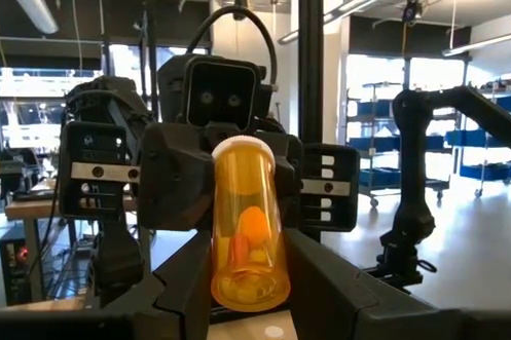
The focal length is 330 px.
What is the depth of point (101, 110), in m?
0.466
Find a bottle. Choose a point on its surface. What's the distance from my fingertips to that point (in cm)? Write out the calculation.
Where the fingertips would meet: at (245, 246), depth: about 11.0 cm
Bottle: at (250, 286), depth: about 9.3 cm
Forward = object depth - fingertip depth = 9.3 - 11.0 = -1.7 cm
Right of the fingertips: about 0.0 cm
Down from the fingertips: about 0.8 cm
Distance = sqrt(forward^2 + right^2 + down^2) = sqrt((-1.7)^2 + 0.0^2 + 0.8^2) = 1.9 cm
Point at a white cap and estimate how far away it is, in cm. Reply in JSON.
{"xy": [274, 330], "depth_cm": 48.2}
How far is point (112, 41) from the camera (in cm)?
426.7
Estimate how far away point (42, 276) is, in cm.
185.7
